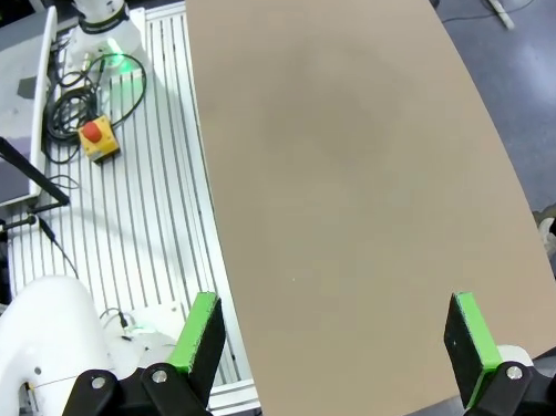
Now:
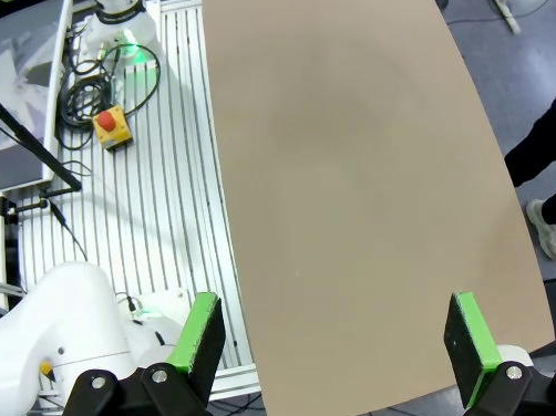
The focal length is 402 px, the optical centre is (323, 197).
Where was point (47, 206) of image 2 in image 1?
[35, 222]
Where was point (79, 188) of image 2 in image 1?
[67, 202]
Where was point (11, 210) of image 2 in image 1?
[0, 228]
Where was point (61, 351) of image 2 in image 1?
[38, 371]
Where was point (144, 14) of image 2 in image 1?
[128, 23]
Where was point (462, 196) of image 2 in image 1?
[464, 191]
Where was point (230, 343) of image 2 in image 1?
[229, 357]
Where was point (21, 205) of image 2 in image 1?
[10, 222]
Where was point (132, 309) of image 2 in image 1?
[124, 325]
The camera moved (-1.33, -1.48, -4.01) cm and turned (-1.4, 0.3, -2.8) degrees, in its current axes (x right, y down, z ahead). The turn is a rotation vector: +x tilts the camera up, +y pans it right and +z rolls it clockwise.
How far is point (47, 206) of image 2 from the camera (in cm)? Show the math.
In image 1: (35, 222)
Lens distortion: too large to triangulate
Depth by eye ≈ 76.5 cm
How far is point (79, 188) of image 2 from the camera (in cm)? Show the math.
In image 1: (67, 202)
Lens distortion: too large to triangulate
Depth by eye ≈ 76.9 cm
